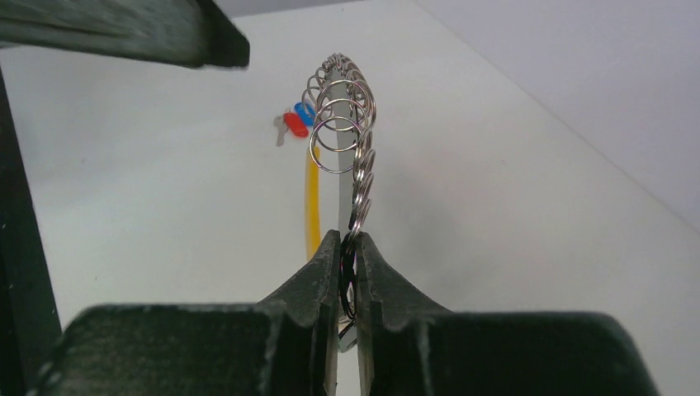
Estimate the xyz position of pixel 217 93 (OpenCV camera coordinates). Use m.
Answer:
(-0.183, -0.141, 0.476)

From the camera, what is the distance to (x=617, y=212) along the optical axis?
0.479m

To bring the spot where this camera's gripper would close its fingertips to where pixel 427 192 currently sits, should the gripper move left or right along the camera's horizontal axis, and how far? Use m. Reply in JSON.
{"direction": "right", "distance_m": 0.094}

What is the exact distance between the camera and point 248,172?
410 millimetres

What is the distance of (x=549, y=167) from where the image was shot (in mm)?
509

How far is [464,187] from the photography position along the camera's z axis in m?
0.457

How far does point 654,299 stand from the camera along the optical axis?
406 mm

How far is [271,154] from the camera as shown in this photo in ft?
1.415

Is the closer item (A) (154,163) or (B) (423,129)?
(A) (154,163)

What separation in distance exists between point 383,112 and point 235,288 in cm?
31.8

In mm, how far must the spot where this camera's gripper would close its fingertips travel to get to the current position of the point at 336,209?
253

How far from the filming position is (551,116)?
58.4 cm

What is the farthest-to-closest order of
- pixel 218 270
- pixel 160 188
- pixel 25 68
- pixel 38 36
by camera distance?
pixel 25 68
pixel 160 188
pixel 218 270
pixel 38 36

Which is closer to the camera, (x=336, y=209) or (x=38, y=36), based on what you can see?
(x=38, y=36)

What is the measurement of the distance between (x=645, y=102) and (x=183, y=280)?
24.13 inches

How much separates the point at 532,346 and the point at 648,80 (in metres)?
0.603

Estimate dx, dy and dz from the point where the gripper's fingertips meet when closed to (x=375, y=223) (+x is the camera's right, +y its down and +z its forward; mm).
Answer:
(27, 12, 250)

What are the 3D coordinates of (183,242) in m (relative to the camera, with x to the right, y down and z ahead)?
(-0.166, 0.044, 0.346)

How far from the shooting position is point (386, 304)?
0.249 feet

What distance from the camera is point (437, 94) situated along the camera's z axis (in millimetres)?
564

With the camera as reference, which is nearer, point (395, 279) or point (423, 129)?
point (395, 279)

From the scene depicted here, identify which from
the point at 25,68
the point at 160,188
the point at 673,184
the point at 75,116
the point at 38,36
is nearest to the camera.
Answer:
the point at 38,36

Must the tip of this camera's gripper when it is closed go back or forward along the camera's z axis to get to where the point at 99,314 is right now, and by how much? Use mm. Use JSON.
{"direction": "back", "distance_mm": 115}

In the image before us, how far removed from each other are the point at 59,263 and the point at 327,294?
34.7 centimetres

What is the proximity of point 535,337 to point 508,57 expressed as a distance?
2.263ft

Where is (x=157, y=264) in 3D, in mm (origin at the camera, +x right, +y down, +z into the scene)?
(-183, 62, 329)

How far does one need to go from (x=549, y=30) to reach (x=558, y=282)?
39.4 cm
